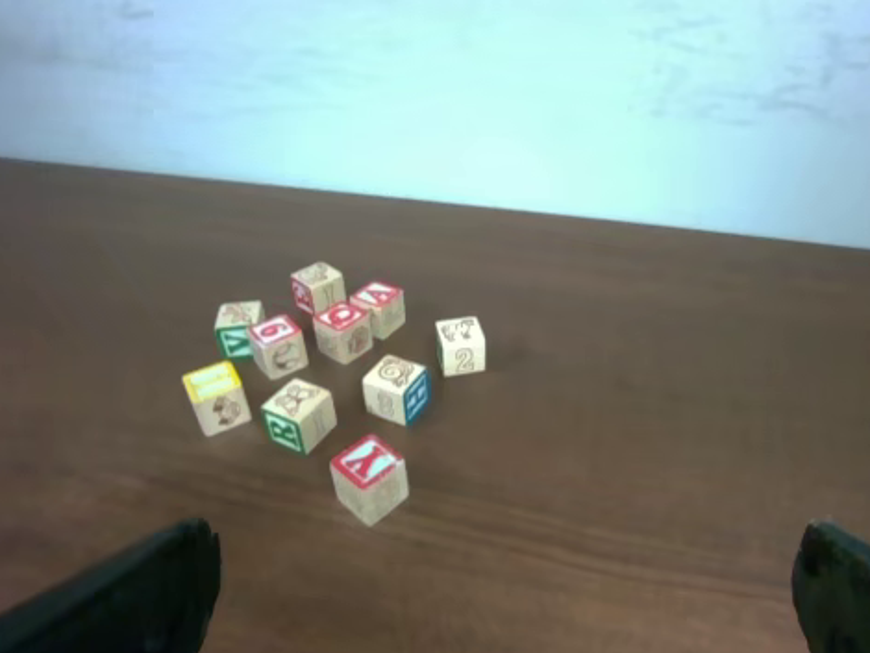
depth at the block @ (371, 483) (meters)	0.32
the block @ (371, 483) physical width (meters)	0.04
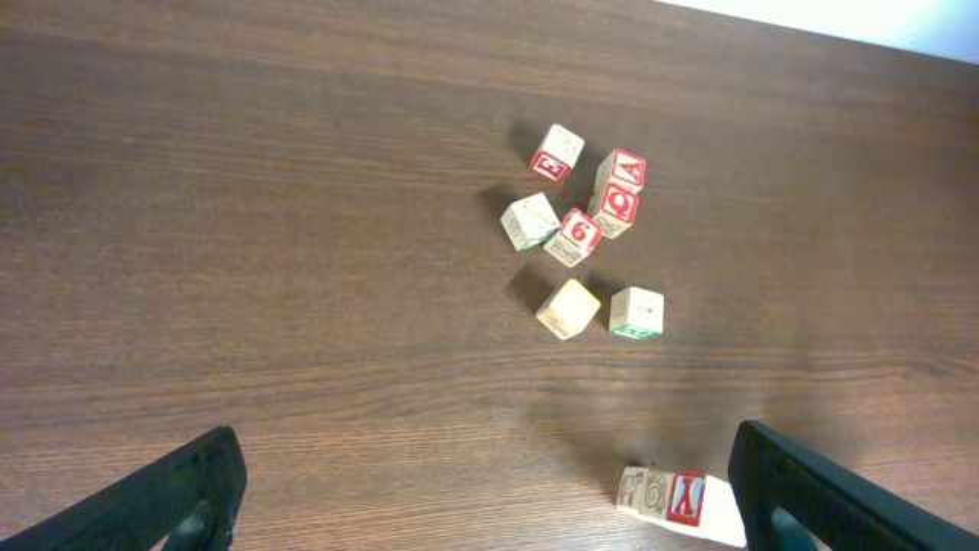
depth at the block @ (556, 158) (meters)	0.40
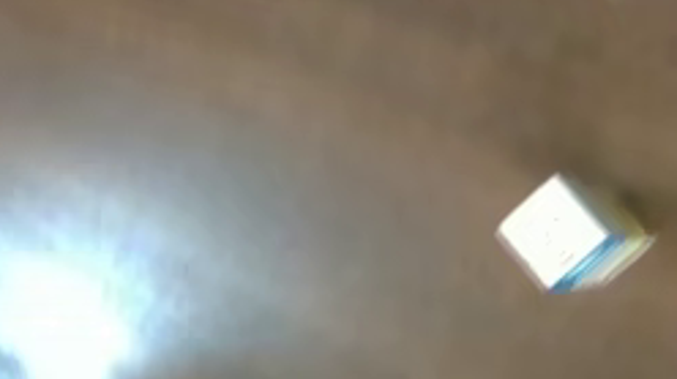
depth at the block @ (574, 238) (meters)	0.38
